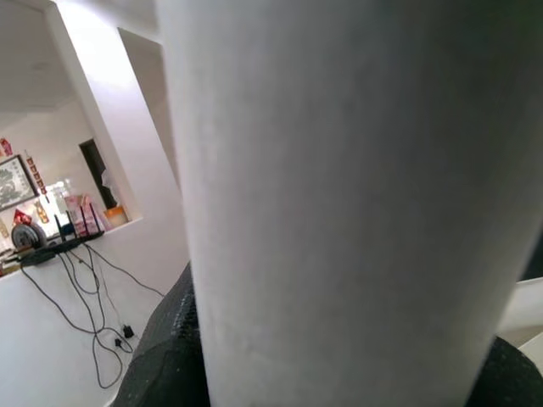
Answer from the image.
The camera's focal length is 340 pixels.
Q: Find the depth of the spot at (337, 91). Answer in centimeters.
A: 4.8 cm
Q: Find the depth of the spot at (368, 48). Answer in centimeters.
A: 4.6 cm
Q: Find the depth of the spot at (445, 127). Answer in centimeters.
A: 4.7 cm
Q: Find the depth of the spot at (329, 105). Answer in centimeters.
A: 4.8 cm
